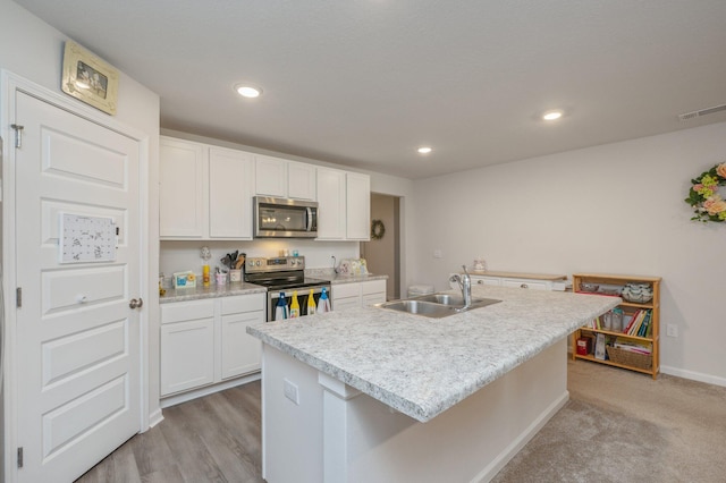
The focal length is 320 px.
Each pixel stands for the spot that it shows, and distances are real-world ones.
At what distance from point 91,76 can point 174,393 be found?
224cm

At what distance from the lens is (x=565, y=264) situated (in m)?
3.85

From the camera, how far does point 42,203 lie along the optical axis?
1.59 metres

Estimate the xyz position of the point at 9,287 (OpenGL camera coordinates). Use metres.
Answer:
(-1.58, -0.20, -1.45)

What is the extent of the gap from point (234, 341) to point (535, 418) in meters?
2.41

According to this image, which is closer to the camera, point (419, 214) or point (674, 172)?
point (674, 172)

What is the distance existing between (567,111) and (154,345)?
12.1 ft

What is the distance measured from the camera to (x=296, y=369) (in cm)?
142

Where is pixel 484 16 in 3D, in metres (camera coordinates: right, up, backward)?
(0.58, 1.08, -1.55)

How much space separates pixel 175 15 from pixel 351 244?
11.1 ft

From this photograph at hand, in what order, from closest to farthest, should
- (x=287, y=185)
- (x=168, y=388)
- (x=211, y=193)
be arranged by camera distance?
(x=168, y=388) → (x=211, y=193) → (x=287, y=185)

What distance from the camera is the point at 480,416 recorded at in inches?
65.4

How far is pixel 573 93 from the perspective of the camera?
91.8 inches

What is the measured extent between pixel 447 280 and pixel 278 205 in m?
2.85

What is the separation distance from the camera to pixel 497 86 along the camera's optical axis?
2.23 metres

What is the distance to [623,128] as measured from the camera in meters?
3.05

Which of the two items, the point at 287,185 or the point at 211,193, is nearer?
the point at 211,193

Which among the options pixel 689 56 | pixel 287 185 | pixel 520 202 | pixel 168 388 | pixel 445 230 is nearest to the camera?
pixel 689 56

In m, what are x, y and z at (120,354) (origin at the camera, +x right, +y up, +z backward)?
(-1.53, -0.71, -2.05)

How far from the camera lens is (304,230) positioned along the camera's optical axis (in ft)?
12.0

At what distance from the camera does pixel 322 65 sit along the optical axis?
1977 mm

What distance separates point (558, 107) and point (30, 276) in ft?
11.5

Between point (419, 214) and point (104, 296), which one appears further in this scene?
point (419, 214)
